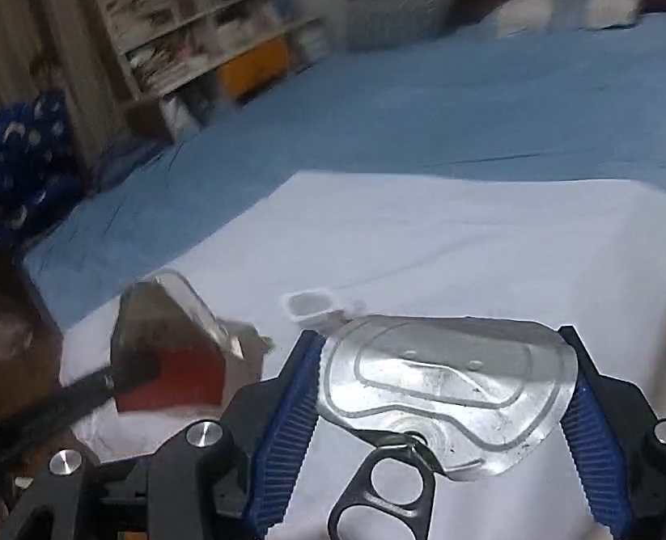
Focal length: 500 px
pixel (x=576, y=3) depth from viewpoint (meters) = 1.4
camera depth of pixel (x=17, y=295) (meters) = 2.0
nearer of pixel (x=269, y=140) and pixel (x=549, y=81) = pixel (x=549, y=81)
d(pixel (x=549, y=81), pixel (x=283, y=67)) (meters) = 1.8
real distance pixel (x=576, y=3) to pixel (x=17, y=295) (meters) = 2.6
pixel (x=283, y=67) camera range (meters) = 2.5
